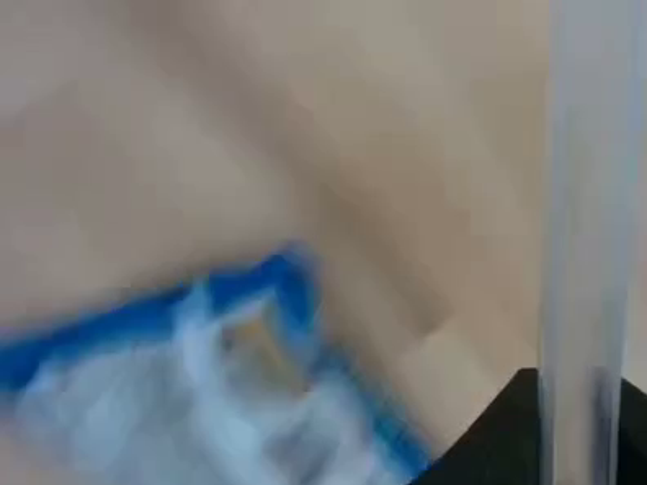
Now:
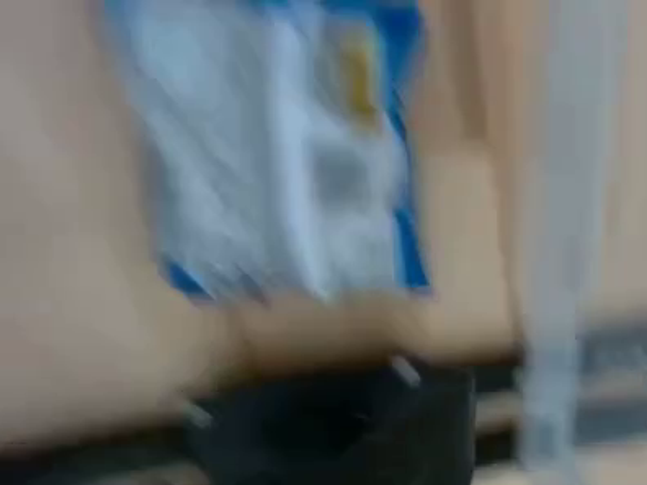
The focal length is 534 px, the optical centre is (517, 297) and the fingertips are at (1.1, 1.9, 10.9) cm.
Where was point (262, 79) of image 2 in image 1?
[186, 411]
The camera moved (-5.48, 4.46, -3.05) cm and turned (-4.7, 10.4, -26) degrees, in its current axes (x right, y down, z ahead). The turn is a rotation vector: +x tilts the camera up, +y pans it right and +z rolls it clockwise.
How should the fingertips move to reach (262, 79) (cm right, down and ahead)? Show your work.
Match in image 1: (186, 411)
Lens distortion: small
With the camera's turn undone = (186, 411) rotated by (4.7, -10.4, 26) degrees = (27, 178)
Disparity in x = 27 − 262 = -235 px
Pixels from centre = 27 − 517 = -490 px
Depth = (focal length × move right − pixels from centre × move ahead) ÷ disparity = (534 × (-5.48) − (-490) × (-3.05)) ÷ (-235) = (-2926.32 − 1494.5) ÷ (-235) = -4420.82 ÷ (-235) = 18.8 cm
Right of the camera ≈ -9.1 cm
Down from the camera ≈ -7.8 cm
From the fingertips = (right, down, depth) − fingertips = (-9.1, -7.8, 18.8) − (1.1, 1.9, 10.9) = (-10.2, -9.7, 7.9) cm
Between the fingers? no
